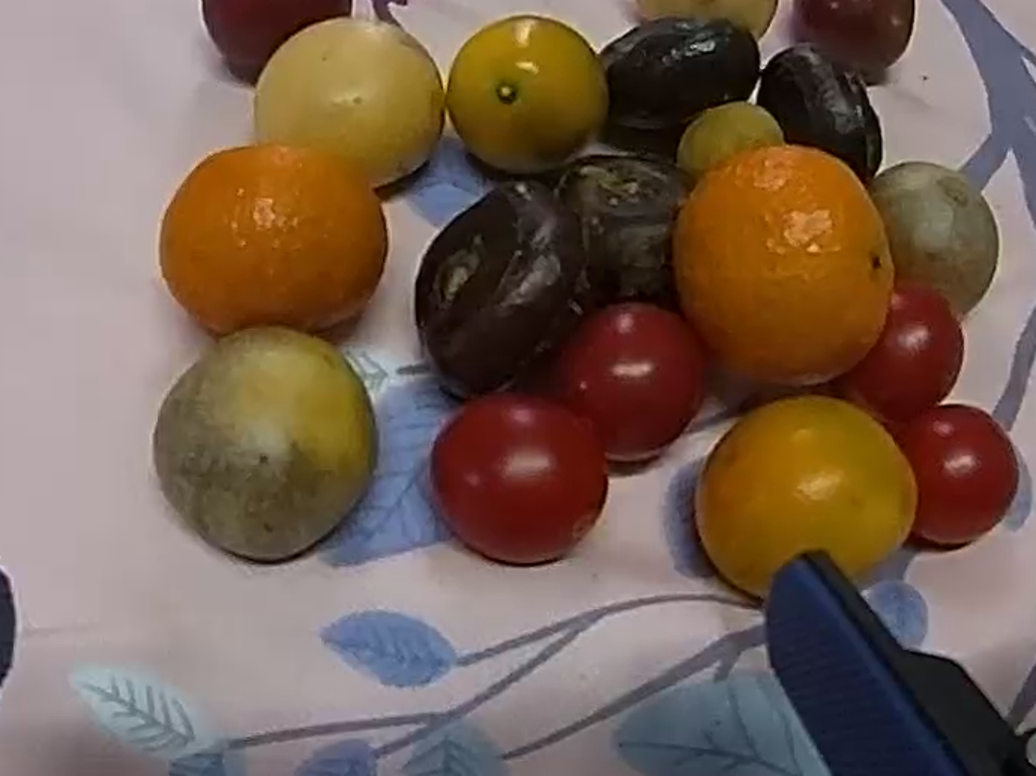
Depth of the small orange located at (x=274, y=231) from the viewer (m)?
0.171 m
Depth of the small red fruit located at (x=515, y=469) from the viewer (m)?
0.153 m
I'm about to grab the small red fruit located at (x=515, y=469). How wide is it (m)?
0.030 m
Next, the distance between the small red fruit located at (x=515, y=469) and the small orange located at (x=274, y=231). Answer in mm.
62 mm
